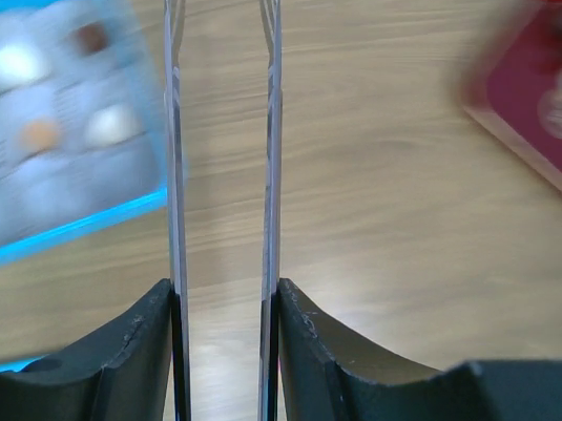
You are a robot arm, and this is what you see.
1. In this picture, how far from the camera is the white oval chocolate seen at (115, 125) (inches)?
In camera coordinates, the white oval chocolate seen at (115, 125) has a depth of 13 in.
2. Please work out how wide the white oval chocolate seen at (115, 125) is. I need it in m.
The width of the white oval chocolate seen at (115, 125) is 0.03 m.
